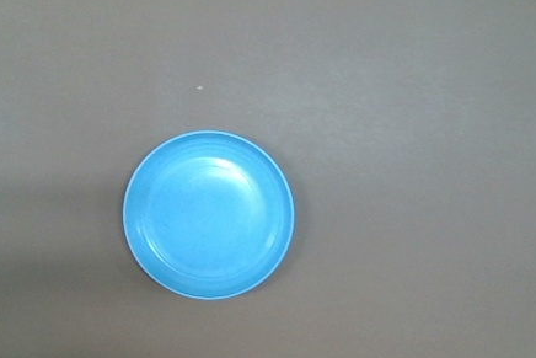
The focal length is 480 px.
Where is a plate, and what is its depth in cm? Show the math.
Position in the image: (208, 207)
Opposite edges: (123, 215), (293, 215)
Size in pixels = 293 − 123 = 170 px
Actual size ≈ 19.5 cm
Distance from the camera = focal length × actual size / size in pixels = 480 × 19.5 / 170 = 55.1 cm
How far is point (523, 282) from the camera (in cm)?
58.5
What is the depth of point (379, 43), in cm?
53.8
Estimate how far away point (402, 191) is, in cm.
56.5
